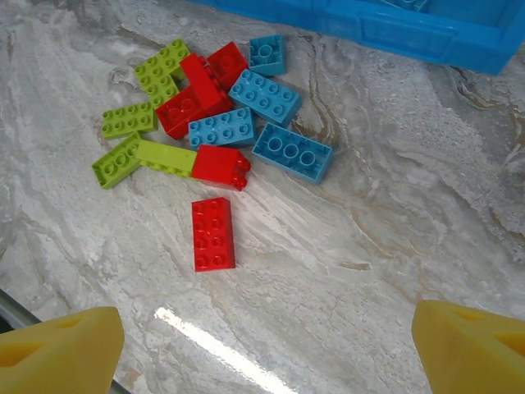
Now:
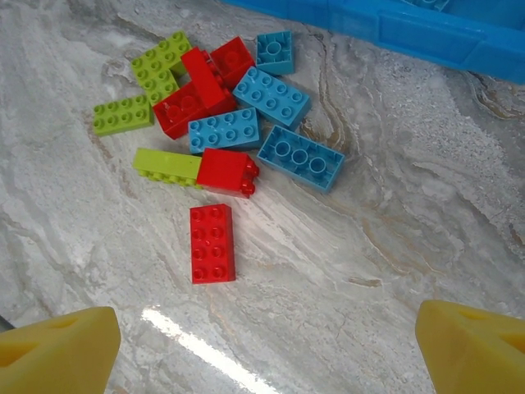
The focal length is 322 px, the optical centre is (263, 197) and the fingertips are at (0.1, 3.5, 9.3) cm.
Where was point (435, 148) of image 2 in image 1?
[419, 139]
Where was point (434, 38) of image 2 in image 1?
[411, 36]
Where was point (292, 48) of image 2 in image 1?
[283, 50]
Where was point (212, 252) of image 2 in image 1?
[213, 242]
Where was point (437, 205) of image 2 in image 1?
[421, 192]
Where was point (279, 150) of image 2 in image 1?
[272, 146]
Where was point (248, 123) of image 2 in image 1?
[243, 122]
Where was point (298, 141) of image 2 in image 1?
[289, 137]
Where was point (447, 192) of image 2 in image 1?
[430, 179]
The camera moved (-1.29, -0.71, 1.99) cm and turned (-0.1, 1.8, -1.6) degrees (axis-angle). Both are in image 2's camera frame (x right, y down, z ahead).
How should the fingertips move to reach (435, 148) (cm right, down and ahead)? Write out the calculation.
In image 1: (419, 139)
Lens distortion: small
With the camera's turn undone = (419, 139) rotated by (0.1, -1.8, 1.6) degrees = (408, 143)
Shift in x = 408 - 435 = -27 px
Pixels from centre = 408 - 263 = 145 px
Depth = (focal length * move right - pixels from centre * move ahead) / shift = (322 * (-1.29) - 145 * 1.99) / (-27) = (-415.38 - 288.55) / (-27) = -703.93 / (-27) = 26.1 cm
Right of the camera ≈ 14.1 cm
Down from the camera ≈ -4.0 cm
From the fingertips = (right, down, depth) - fingertips = (14.1, -4.0, 26.1) - (0.1, 3.5, 9.3) = (14.0, -7.5, 16.8) cm
Would closing now pinch that exact spot? no
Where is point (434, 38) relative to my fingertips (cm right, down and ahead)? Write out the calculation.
In image 1: (411, 36)
Lens distortion: small
With the camera's turn undone = (411, 36) rotated by (0.1, -1.8, 1.6) degrees = (403, 42)
Shift in x = 403 - 434 = -31 px
Pixels from centre = 403 - 263 = 140 px
Depth = (focal length * move right - pixels from centre * move ahead) / shift = (322 * (-1.29) - 140 * 1.99) / (-31) = (-415.38 - 278.6) / (-31) = -693.98 / (-31) = 22.4 cm
Right of the camera ≈ 12.1 cm
Down from the camera ≈ -11.2 cm
From the fingertips = (right, down, depth) - fingertips = (12.1, -11.2, 22.4) - (0.1, 3.5, 9.3) = (12.0, -14.7, 13.1) cm
Would closing now pinch that exact spot? no
